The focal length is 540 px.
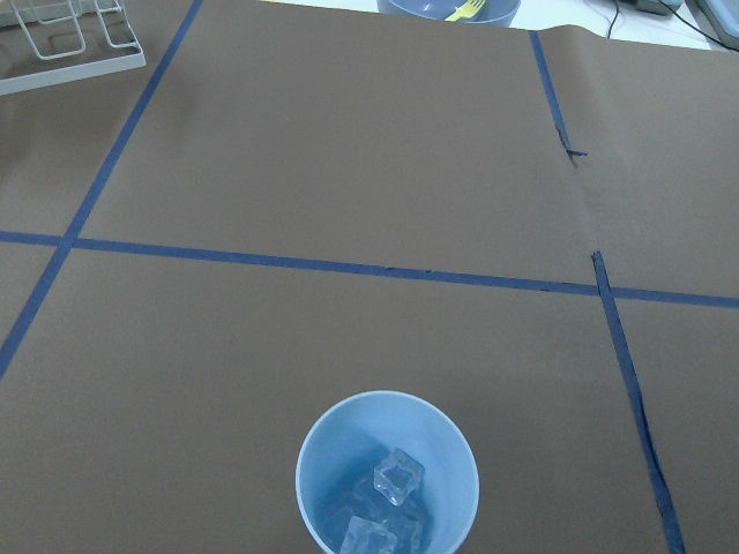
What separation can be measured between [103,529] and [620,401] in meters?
0.315

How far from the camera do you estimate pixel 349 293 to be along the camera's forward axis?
385 mm

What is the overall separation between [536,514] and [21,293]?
35.7 centimetres

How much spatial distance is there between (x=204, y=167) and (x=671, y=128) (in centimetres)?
45.9

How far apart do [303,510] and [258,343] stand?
15.8 centimetres

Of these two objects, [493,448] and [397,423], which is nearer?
[397,423]

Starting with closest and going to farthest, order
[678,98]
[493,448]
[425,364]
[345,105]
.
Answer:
[493,448] < [425,364] < [345,105] < [678,98]

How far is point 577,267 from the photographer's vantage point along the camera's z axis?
0.419 m

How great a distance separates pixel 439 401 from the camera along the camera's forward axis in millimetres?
339

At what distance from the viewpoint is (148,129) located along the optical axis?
47.7cm

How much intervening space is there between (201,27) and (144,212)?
0.938ft

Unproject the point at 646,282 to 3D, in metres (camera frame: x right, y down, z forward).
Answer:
(0.213, 0.002, 0.415)

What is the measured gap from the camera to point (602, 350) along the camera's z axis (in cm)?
37.3

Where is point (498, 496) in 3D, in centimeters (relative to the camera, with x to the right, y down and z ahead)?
(7.3, 12.4, 30.6)

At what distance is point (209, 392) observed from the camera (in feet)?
1.083

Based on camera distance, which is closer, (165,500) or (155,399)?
(165,500)

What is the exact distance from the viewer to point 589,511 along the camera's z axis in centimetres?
30.5

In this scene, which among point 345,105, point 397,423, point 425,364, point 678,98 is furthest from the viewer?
point 678,98

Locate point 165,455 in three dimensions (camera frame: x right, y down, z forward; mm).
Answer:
(-116, 100, 305)

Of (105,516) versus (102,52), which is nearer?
(105,516)

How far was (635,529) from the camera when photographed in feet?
0.986

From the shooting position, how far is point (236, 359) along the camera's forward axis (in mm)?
345

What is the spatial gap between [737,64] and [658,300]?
0.425 metres
